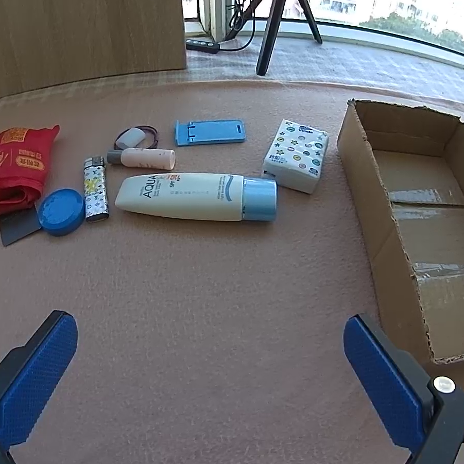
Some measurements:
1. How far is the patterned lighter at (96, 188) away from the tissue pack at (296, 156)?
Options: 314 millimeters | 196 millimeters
196 millimeters
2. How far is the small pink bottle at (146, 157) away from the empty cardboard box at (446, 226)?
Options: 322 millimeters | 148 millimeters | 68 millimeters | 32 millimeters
322 millimeters
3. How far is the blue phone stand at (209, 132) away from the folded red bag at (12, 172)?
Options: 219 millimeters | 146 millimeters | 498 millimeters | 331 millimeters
219 millimeters
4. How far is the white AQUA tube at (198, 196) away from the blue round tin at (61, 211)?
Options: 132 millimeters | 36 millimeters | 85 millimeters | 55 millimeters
132 millimeters
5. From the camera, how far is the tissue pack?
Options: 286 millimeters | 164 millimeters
286 millimeters
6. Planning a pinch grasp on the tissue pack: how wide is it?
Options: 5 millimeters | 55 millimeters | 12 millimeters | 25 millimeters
55 millimeters
